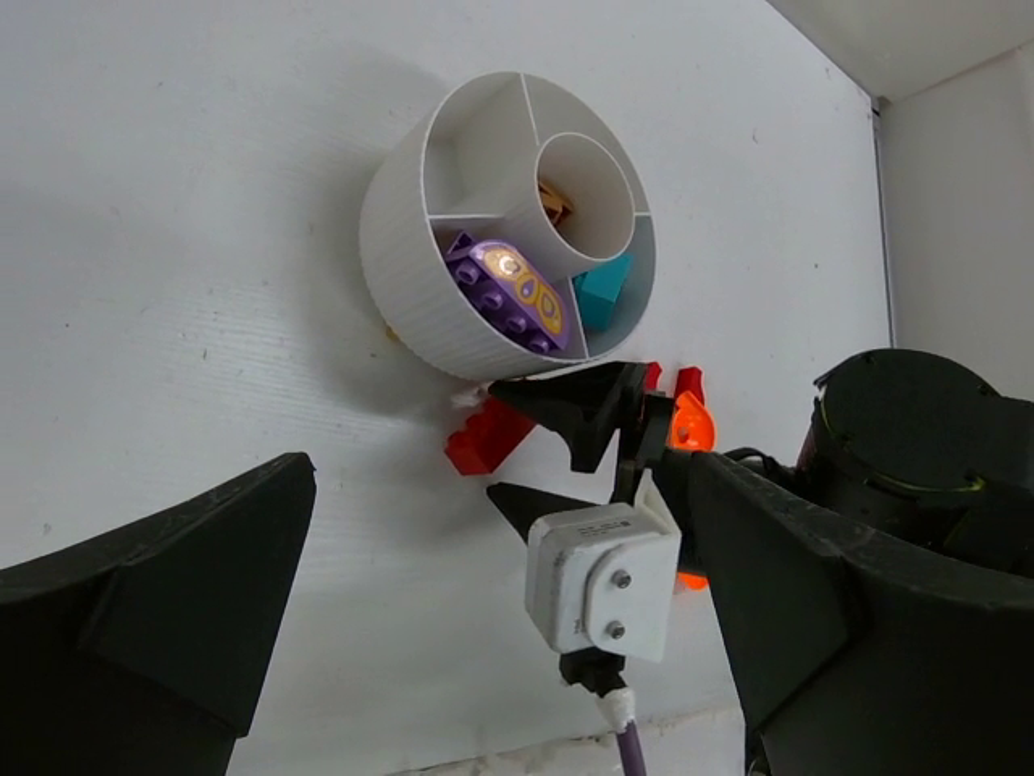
Camera-to-purple lego seen at column 490, row 270 range? approx. 0.261m
Camera-to-teal lego seen at column 598, row 290 range? approx. 0.329m
Find the true width of the purple lego seen at column 490, row 270. approx. 0.031m
Please tell me how long the purple lego seen at column 490, row 270 is. approx. 0.068m
